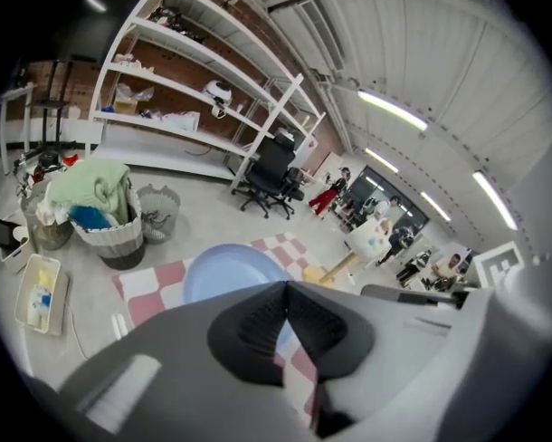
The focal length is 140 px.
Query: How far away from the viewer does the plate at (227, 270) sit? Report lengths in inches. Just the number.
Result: 12.3
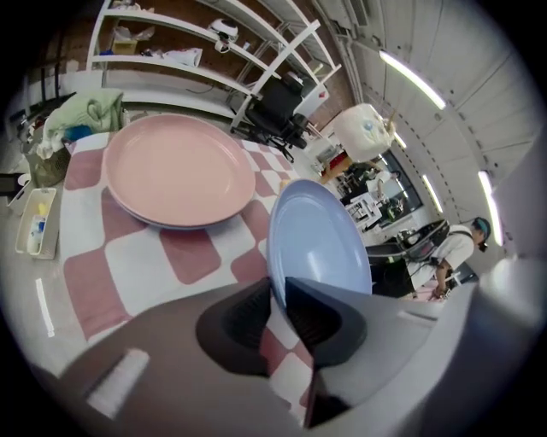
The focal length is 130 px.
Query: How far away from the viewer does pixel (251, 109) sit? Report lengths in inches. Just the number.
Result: 54.0
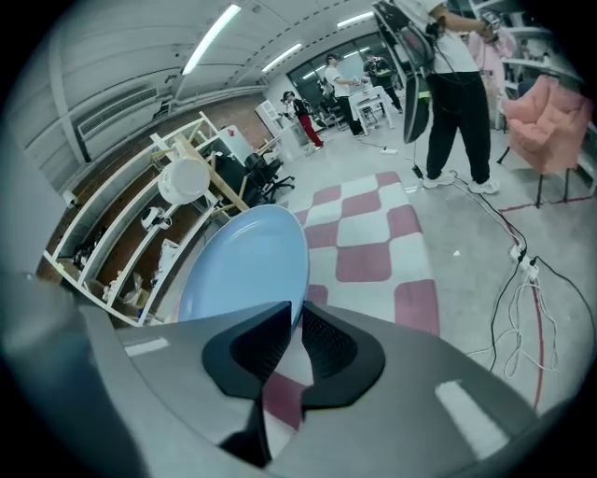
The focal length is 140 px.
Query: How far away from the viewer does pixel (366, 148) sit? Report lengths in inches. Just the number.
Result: 74.1
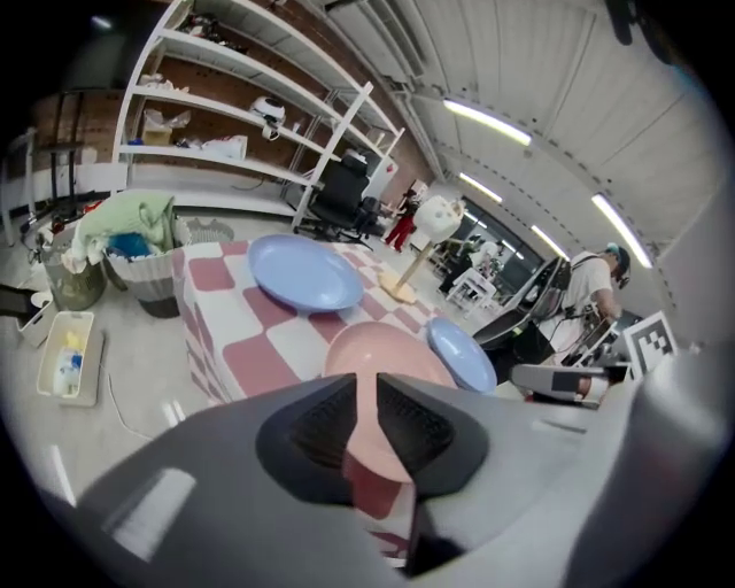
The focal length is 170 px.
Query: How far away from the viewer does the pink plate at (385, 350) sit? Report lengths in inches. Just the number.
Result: 12.0
